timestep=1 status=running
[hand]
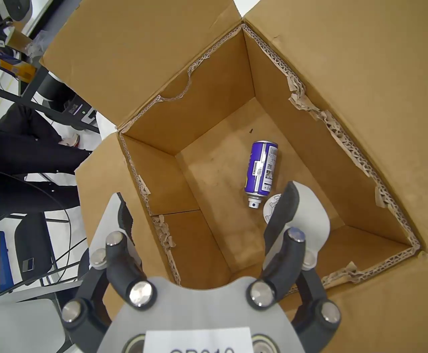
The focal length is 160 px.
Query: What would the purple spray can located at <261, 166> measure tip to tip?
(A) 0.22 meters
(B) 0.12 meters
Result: (B)
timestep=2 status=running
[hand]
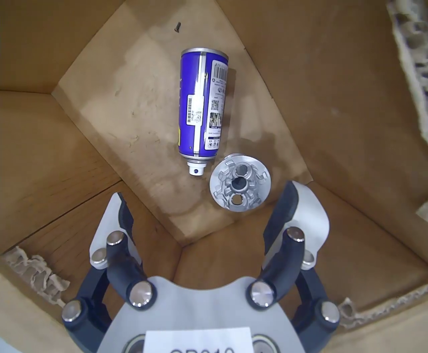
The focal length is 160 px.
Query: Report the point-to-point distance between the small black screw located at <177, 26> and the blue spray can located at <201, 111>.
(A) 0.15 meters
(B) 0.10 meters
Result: (B)
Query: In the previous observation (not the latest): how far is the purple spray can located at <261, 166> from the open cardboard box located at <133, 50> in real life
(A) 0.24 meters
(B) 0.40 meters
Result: (A)
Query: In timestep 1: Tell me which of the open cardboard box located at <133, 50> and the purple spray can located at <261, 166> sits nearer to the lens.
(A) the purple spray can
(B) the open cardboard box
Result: (B)
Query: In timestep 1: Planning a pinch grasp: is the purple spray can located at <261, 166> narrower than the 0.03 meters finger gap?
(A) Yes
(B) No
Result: (B)
